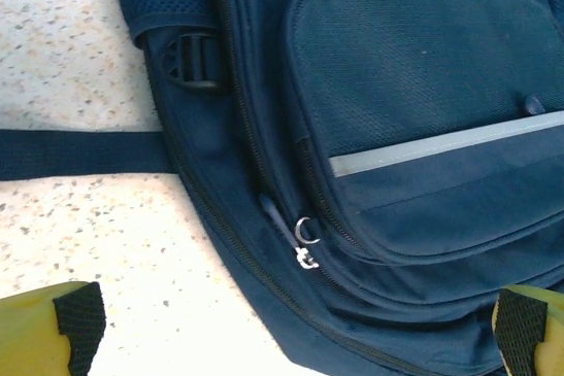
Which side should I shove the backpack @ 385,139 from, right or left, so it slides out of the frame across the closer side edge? left
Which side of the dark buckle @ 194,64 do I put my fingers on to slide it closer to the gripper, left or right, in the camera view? left
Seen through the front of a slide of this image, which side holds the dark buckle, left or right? left
